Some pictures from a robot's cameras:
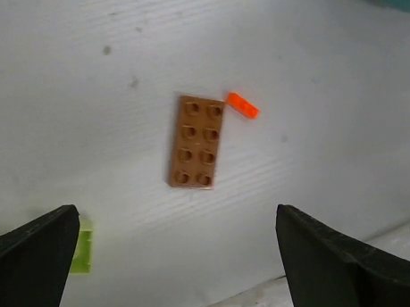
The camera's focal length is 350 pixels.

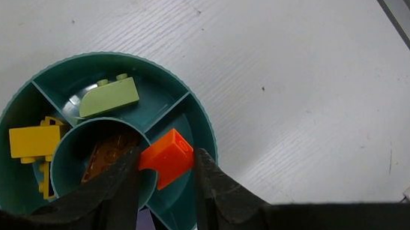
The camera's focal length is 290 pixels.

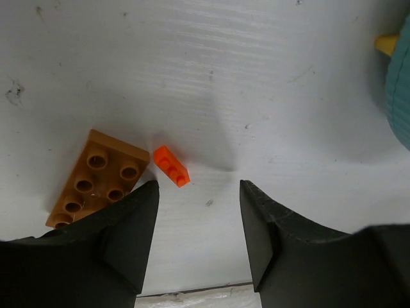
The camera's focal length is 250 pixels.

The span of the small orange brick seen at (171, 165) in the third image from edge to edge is 11 millimeters.
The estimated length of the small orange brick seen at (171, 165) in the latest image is 25 millimeters.
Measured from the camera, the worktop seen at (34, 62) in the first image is 213 millimeters away.
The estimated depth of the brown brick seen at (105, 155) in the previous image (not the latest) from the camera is 229 millimeters.
